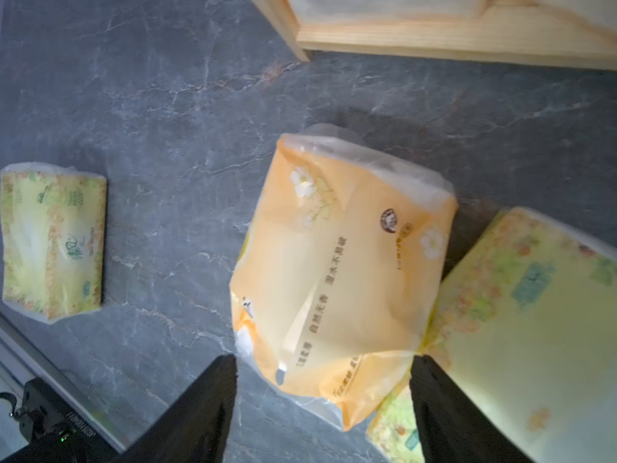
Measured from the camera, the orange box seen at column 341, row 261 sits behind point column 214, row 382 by 38 millimeters.
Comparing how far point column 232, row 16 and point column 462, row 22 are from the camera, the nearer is point column 462, row 22.
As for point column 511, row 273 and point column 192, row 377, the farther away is point column 192, row 377.
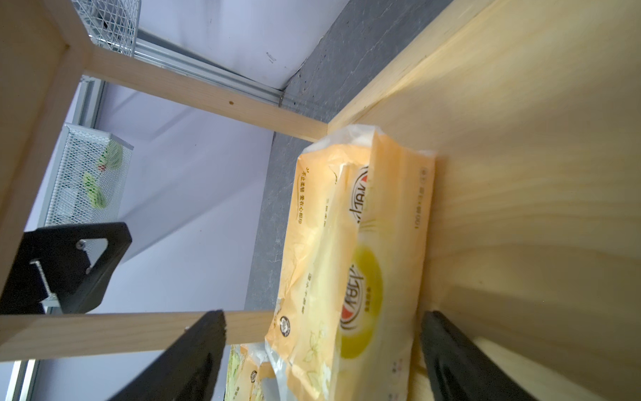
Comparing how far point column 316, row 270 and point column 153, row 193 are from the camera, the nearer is point column 316, row 270.
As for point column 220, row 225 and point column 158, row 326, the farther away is point column 220, row 225.
